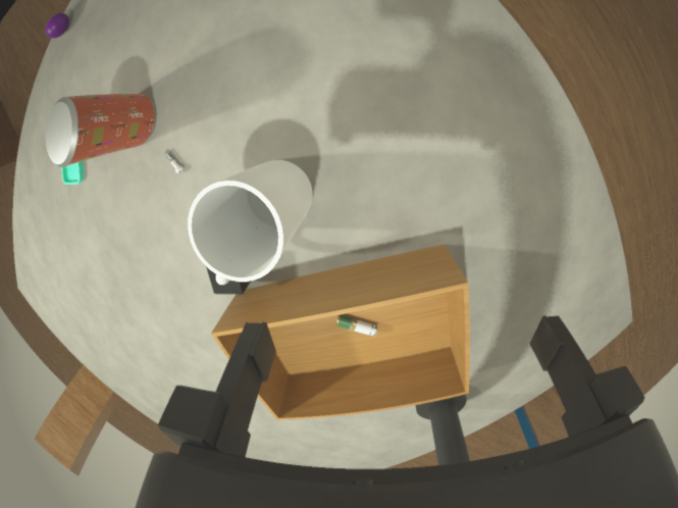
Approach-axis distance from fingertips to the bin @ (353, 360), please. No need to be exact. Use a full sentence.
Depth-wise, along the approach, the bin @ (353, 360) lies in front of the fingers by 18 cm.
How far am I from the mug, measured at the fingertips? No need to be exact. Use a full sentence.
The mug is located 22 cm from the end effector's fingertips.
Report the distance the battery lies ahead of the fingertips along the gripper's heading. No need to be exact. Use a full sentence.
In the pointing direction, the distance still to close between the jaws and the battery is 17 cm.
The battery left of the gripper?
Yes
